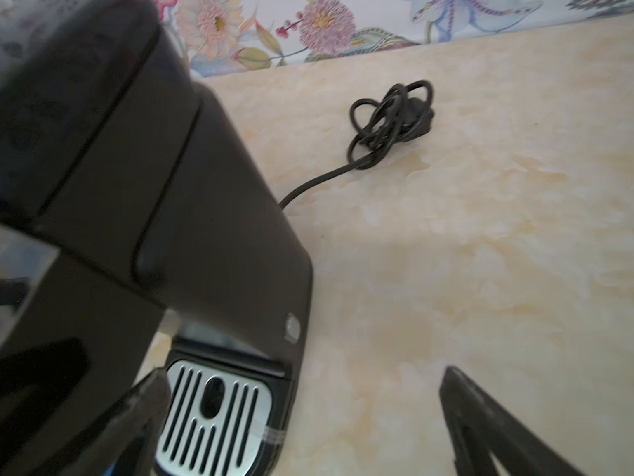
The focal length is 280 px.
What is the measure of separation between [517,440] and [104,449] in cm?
9.3

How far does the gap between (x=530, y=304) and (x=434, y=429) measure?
0.395 ft

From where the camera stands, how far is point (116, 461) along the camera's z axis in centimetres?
7.5

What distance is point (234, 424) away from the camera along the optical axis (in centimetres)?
22.5

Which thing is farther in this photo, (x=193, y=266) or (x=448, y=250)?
(x=448, y=250)

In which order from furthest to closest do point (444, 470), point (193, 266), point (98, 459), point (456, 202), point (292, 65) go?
point (292, 65) > point (456, 202) > point (444, 470) > point (193, 266) > point (98, 459)

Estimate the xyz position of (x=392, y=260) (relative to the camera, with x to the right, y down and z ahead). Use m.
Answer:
(0.072, 0.019, 0.272)

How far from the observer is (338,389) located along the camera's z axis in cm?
23.2

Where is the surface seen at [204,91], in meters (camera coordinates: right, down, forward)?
(-0.053, -0.063, 0.125)

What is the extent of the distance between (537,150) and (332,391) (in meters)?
0.302

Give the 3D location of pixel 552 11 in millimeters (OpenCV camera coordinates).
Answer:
(330, -296, 394)

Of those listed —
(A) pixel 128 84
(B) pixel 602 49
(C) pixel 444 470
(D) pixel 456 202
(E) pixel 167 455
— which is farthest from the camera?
(B) pixel 602 49

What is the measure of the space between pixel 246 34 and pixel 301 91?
14.1 cm

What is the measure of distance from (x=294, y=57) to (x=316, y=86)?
0.094 m

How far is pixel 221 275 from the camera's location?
0.457 feet

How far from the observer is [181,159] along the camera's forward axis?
113 mm

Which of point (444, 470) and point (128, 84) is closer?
point (128, 84)

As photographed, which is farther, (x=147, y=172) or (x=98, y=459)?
(x=147, y=172)

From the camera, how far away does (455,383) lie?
0.085 metres

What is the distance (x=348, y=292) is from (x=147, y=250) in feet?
0.644

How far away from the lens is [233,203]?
0.146m

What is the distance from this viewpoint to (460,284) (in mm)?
250

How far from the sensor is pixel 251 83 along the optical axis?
46.7cm
